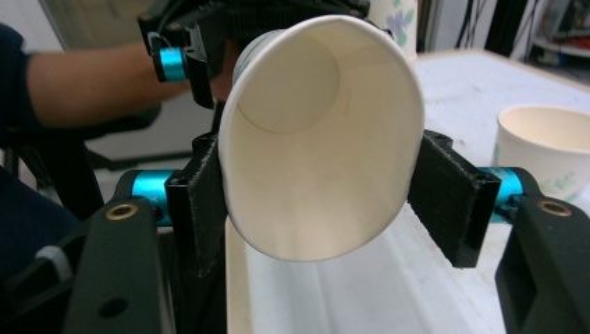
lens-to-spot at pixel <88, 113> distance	34 centimeters
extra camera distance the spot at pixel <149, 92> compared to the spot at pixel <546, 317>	27 centimeters
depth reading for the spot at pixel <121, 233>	6 centimeters
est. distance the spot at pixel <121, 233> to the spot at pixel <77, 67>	34 centimeters
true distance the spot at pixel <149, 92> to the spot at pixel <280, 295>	25 centimeters
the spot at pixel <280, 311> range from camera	20 centimeters
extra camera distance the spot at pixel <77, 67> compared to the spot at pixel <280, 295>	11 centimeters
